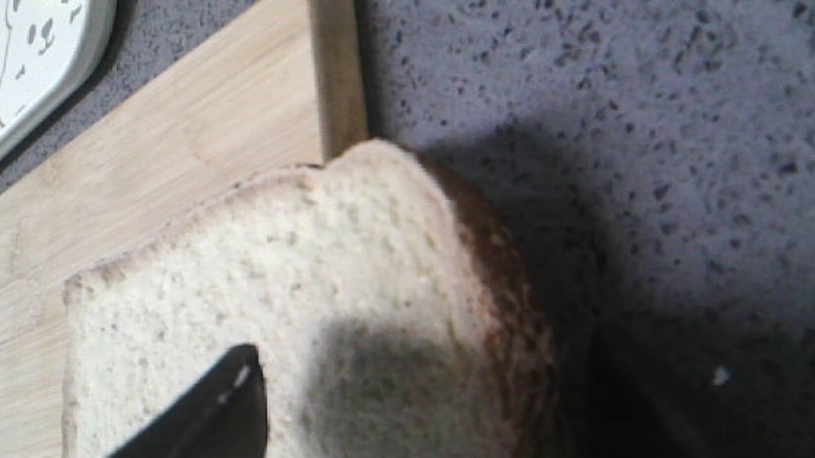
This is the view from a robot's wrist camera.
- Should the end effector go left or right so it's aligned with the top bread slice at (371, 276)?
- Left.
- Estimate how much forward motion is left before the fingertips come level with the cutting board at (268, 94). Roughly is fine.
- Roughly 9 cm.
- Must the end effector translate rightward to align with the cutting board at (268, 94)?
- Nope.
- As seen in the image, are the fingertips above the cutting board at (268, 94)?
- Nope.
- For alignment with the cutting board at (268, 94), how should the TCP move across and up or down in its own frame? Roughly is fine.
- Left by 4 cm; up by 3 cm.
